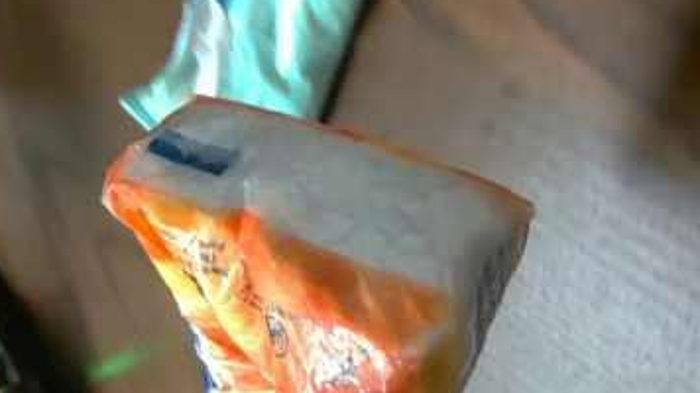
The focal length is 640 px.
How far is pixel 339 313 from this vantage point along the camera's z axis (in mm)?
70

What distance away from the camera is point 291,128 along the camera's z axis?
0.091 metres

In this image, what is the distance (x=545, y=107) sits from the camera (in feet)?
0.535

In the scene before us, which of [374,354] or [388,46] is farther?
[388,46]

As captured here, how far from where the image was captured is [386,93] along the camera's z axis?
0.199 meters

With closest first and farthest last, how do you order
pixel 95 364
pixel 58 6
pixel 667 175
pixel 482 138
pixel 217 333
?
pixel 217 333
pixel 667 175
pixel 482 138
pixel 58 6
pixel 95 364

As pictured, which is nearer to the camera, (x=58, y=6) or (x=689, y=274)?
(x=689, y=274)

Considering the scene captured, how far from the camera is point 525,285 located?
7.13 inches

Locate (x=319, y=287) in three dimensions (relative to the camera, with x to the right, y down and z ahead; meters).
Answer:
(-0.003, 0.010, 0.072)

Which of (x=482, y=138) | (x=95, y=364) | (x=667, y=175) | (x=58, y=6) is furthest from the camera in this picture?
(x=95, y=364)

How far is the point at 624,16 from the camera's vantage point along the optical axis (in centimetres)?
14.4

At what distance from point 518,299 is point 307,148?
11.7 centimetres

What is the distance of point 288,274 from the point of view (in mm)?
74

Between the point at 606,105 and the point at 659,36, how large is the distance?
20 mm

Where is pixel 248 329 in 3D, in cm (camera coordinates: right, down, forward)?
(-1.3, 1.7, 8.1)

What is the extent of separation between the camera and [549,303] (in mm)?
177

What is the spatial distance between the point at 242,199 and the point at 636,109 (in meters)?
0.106

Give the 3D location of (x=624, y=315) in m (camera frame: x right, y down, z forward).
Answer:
(0.070, 0.030, 0.162)

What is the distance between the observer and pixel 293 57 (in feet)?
0.626

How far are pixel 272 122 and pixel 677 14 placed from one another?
9.7cm

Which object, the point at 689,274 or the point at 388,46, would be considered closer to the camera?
the point at 689,274

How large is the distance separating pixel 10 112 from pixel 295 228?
442mm

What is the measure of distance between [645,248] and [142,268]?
0.275 metres
